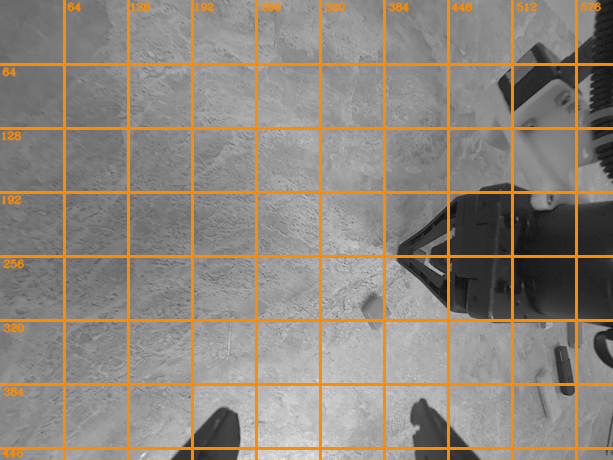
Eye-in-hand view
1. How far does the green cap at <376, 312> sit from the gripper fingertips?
Around 12.2cm.
